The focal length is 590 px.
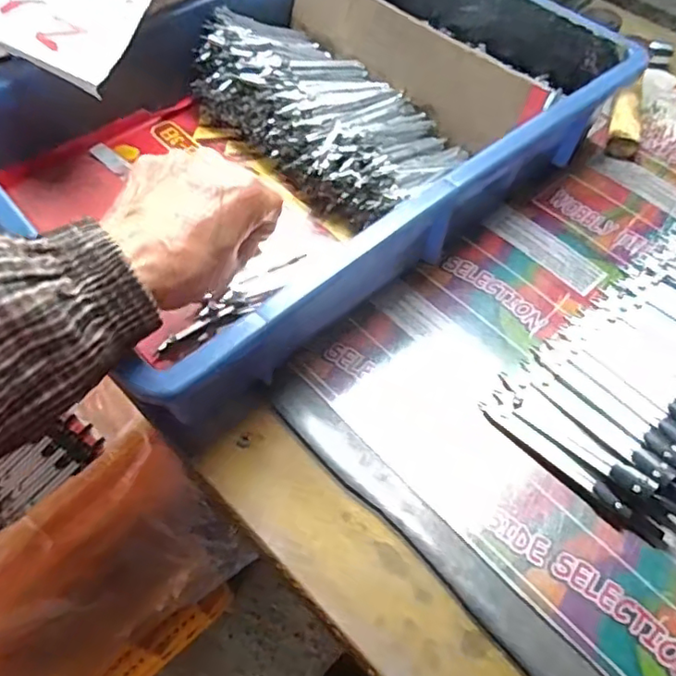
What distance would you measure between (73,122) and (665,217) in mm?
456

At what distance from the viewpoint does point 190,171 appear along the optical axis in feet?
0.97

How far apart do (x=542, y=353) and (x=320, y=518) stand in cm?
17.5

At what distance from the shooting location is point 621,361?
377 mm

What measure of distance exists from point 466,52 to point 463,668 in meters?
0.40

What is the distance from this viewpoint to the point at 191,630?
0.85 m

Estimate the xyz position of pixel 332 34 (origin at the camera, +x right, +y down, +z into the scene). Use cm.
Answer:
(-0.6, -25.9, 51.7)

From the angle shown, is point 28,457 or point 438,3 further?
point 28,457

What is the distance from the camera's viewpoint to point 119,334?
263 millimetres

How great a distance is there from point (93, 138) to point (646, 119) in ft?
1.53

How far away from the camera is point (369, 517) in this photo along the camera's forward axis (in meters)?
0.33

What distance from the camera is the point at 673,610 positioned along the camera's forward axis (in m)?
0.30

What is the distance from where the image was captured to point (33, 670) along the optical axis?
0.55 meters

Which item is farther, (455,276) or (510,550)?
(455,276)

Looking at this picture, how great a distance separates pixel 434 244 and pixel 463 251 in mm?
42

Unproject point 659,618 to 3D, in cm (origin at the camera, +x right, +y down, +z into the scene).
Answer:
(16.3, 14.3, 30.3)

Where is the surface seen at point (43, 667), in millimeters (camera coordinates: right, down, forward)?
(-288, 322, 559)

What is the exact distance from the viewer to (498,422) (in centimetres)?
35.9

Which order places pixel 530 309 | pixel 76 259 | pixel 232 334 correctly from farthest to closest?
pixel 530 309 > pixel 232 334 > pixel 76 259

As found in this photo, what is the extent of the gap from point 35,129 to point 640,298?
0.44 meters

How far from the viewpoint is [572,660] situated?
0.936 feet

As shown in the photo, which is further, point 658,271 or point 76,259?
point 658,271

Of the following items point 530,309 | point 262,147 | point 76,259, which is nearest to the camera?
point 76,259
